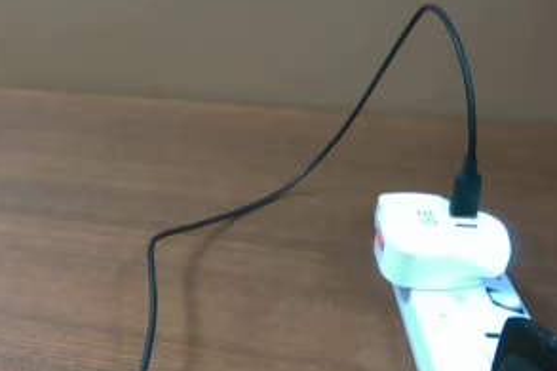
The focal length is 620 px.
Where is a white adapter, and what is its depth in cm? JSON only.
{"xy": [441, 252], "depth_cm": 33.0}
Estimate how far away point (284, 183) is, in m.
0.49
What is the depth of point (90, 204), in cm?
46.4
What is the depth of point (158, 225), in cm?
44.0
